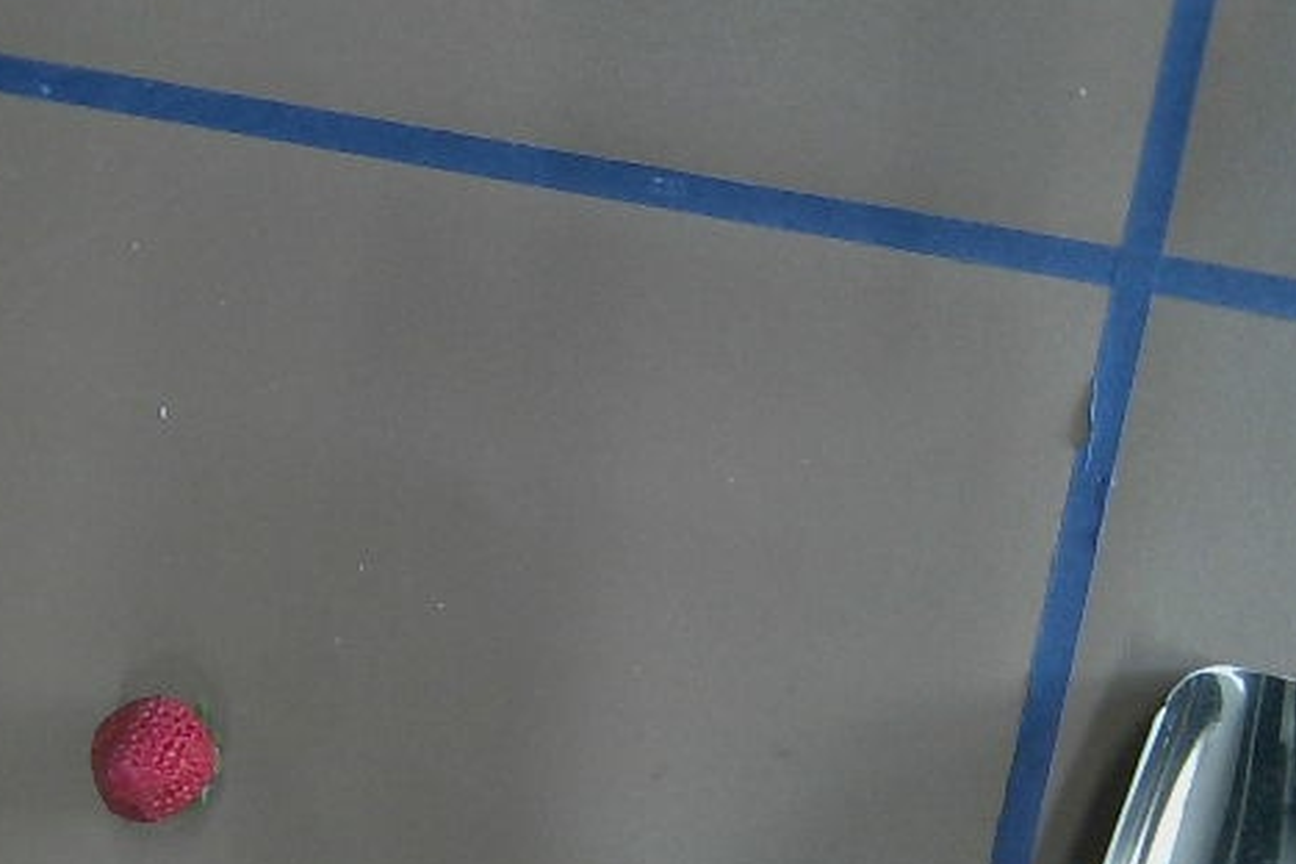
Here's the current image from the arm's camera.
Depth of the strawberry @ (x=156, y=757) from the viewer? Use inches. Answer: It's roughly 12.6 inches from the lens.
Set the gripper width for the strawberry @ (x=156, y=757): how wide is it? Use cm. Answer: Probably around 2.9 centimeters.
